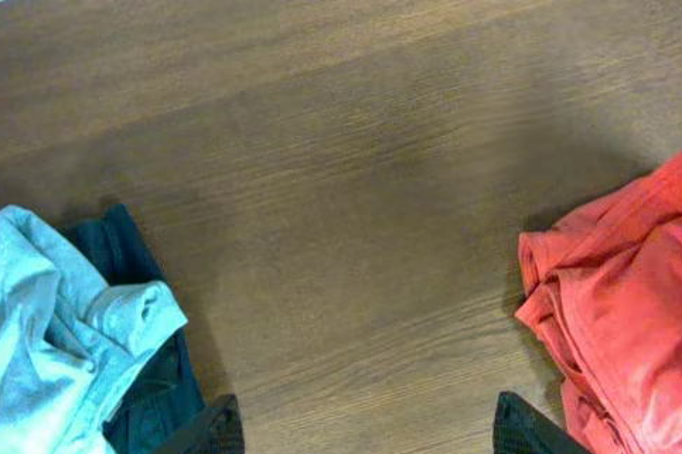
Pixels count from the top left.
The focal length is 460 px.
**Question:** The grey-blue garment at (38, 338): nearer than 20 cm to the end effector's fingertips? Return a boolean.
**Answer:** false

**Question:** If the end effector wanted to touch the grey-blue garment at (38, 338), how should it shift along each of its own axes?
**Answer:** left by 20.1 cm; down by 9.4 cm; forward by 15.3 cm

